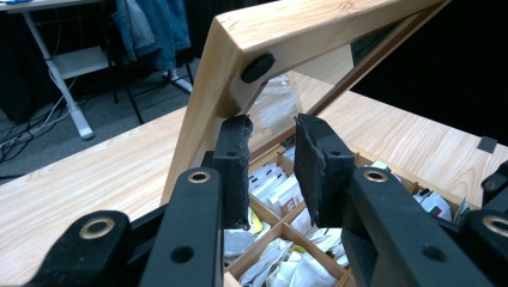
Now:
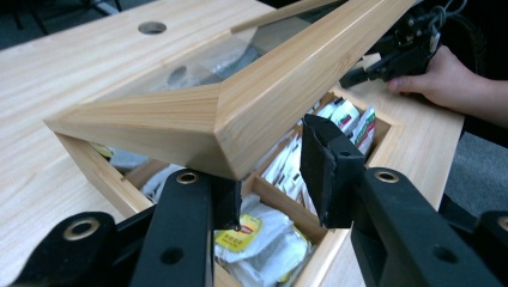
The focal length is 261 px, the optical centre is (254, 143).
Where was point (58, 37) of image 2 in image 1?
[158, 122]
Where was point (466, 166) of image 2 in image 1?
out of view
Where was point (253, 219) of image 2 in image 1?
out of view
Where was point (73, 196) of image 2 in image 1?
hidden
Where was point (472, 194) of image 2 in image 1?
out of view
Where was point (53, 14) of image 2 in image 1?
[141, 90]
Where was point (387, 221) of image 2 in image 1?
on the gripper
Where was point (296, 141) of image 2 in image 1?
hidden
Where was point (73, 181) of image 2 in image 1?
hidden
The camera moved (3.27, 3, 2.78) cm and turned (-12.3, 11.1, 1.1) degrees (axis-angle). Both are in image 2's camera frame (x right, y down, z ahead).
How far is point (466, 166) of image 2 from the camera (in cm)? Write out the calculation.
Same point in image 1: out of view, so can't triangulate
Depth ≈ 114.4 cm
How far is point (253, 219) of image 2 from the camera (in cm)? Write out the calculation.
Same point in image 1: out of view, so can't triangulate
Depth ≈ 19.5 cm
